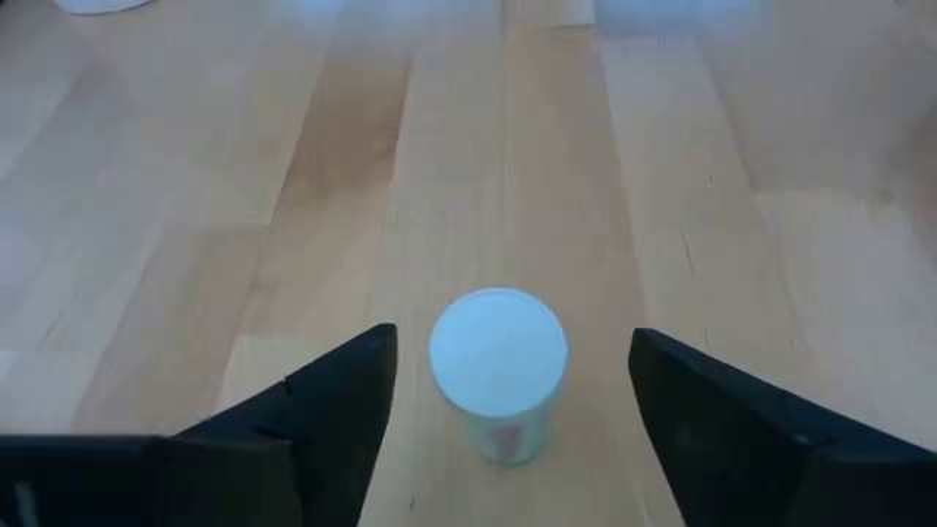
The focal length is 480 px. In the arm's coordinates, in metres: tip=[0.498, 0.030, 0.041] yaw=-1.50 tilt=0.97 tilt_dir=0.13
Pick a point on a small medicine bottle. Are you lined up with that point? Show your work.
Small medicine bottle: pixel (499, 356)
Going straight down, the gripper lands at: (516, 350)
Offset right in the image ≈ -0.003 m
Offset up in the image ≈ -0.010 m
Image right, in the arm's axes = (cos(yaw), sin(yaw)) = (cos(-1.50), sin(-1.50)) = (0.071, -0.997)
Image up, in the arm's axes = (-sin(yaw), cos(yaw)) = (0.997, 0.071)
Move = offset right * image right + offset up * image up = -0.003 * (0.071, -0.997) + (-0.010) * (0.997, 0.071) = (-0.010, 0.002) m
New position = tip + move = (0.498, 0.030) + (-0.010, 0.002) = (0.488, 0.032) m
Length of the move = sqrt((-0.010)^2 + 0.002^2) = 0.010 m
Lined up (within 0.02 m)? 0.010 < 0.02, so yes
